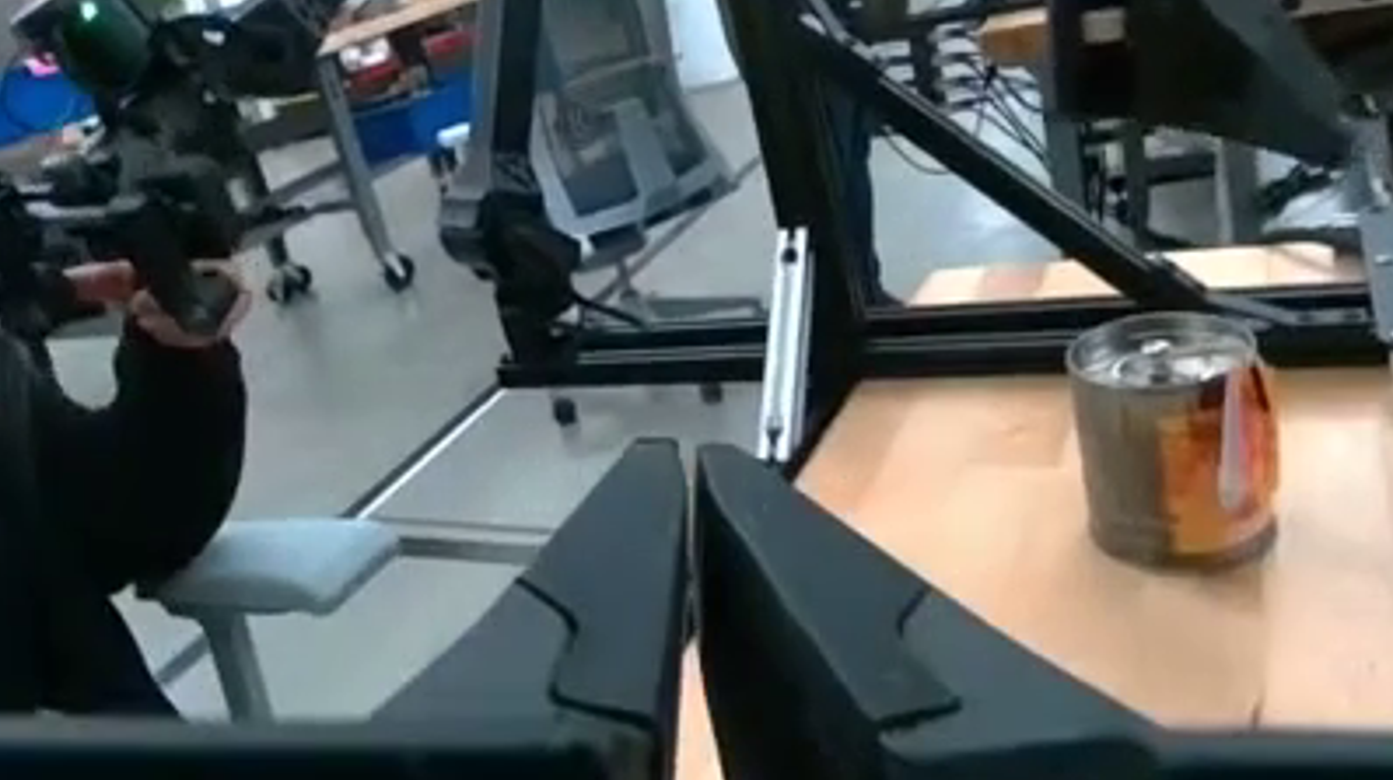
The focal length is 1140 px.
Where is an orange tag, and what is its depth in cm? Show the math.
Position in the image: (1219, 438)
Opposite edges: (1163, 465), (1274, 456)
Apparent size = √((1274 − 1163)² + (465 − 456)²) = 111 px
Real size ≈ 4.4 cm
Distance from the camera = focal length × real size ÷ apparent size = 1140 × 4.4 ÷ 111 = 45.2 cm
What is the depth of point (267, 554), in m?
0.842
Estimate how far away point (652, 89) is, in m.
3.012
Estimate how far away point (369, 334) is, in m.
4.271
